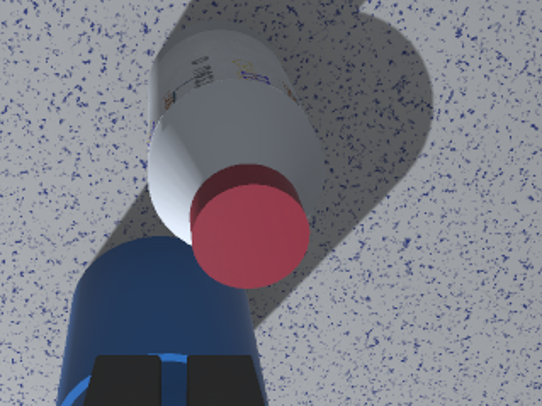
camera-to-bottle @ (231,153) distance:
21.6cm
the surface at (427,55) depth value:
32.3cm
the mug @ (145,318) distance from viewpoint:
28.7cm
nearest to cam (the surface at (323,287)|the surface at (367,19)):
The surface at (367,19)
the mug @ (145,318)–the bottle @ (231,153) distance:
9.5cm
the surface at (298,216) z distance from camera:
20.6cm
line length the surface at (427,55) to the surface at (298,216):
14.2cm
